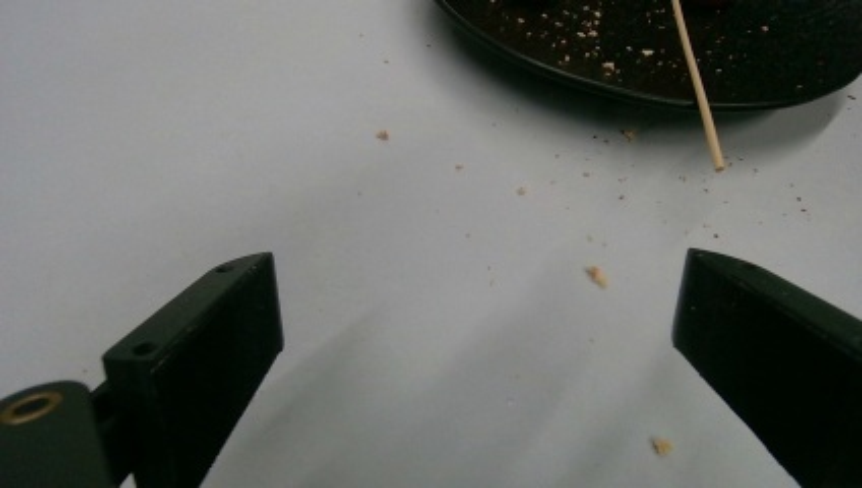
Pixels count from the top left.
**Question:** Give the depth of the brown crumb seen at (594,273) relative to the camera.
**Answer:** 13.9 cm

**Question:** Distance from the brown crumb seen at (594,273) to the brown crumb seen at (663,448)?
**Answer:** 5.2 cm

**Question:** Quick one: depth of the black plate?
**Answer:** 19.3 cm

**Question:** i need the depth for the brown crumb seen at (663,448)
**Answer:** 11.1 cm

